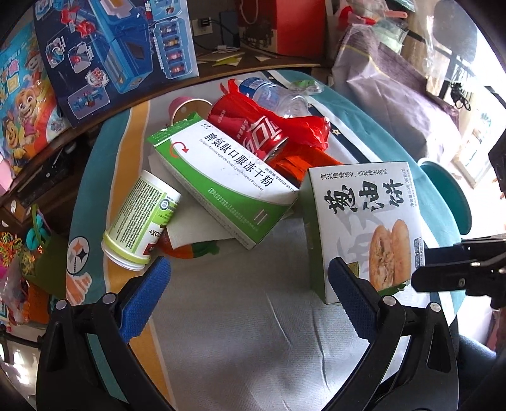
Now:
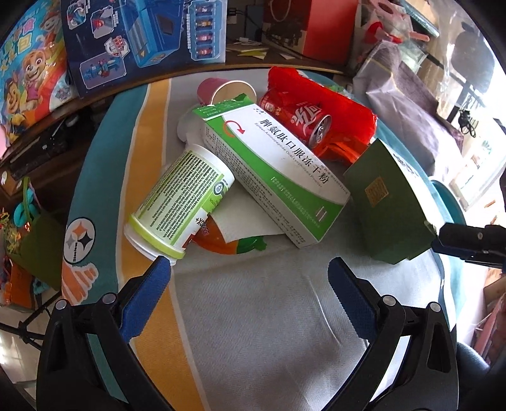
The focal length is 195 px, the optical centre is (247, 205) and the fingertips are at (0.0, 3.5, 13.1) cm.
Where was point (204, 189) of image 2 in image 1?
[151, 207]
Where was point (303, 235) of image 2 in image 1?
[245, 239]
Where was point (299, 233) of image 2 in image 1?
[241, 237]
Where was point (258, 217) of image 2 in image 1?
[209, 224]
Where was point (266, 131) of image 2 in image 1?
[209, 145]
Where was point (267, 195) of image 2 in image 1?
[208, 205]
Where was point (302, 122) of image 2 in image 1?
[249, 129]
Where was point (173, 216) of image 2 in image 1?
[131, 230]
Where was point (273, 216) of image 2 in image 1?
[220, 222]
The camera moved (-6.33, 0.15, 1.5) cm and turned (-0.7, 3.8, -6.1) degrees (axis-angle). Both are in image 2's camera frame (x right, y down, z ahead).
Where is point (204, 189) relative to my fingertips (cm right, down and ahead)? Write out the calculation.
Same point in image 1: (151, 207)
Lens distortion: too large to triangulate
Estimated depth ≈ 13.6 cm
Right of the camera = (x - centre x) × depth / focal length = (204 - 247) × 13.6 / 195 = -3.0 cm
Down from the camera = (y - centre y) × depth / focal length = (189 - 205) × 13.6 / 195 = -1.1 cm
Offset = (right, down, depth) - fingertips = (-3.0, -1.1, 13.6) - (0.0, 3.5, 13.1) = (-3.0, -4.6, 0.5) cm
Between the fingers? no
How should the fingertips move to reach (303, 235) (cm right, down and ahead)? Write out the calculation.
Same point in image 1: (245, 239)
Lens distortion: small
Without the rotation = (245, 239) rotated by (0.7, -3.8, 6.1) degrees = (229, 236)
Shift in x = 229 - 303 = -74 px
Pixels from centre = 229 - 247 = -18 px
Depth = (focal length × move right - pixels from centre × move ahead) / shift = (195 × (-6.33) - (-18) × 1.5) / (-74) = (-1234.35 - (-27)) / (-74) = -1207.35 / (-74) = 16.3 cm
Right of the camera ≈ 4.9 cm
Down from the camera ≈ 2.6 cm
Offset = (right, down, depth) - fingertips = (4.9, 2.6, 16.3) - (0.0, 3.5, 13.1) = (4.9, -0.9, 3.2) cm
Between the fingers? no
